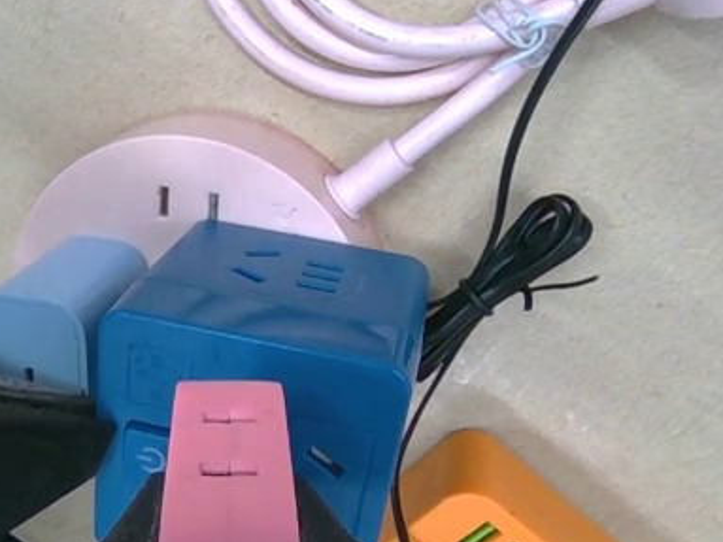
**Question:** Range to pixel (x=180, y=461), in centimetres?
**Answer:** 10.6

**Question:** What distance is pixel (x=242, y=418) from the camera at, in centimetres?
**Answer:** 11.7

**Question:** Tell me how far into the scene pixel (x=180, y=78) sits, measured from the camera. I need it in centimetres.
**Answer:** 22.0

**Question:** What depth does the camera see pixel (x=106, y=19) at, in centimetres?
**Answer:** 21.7

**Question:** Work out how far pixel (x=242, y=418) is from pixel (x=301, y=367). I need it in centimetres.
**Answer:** 3.1

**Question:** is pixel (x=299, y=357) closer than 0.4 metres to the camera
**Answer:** Yes

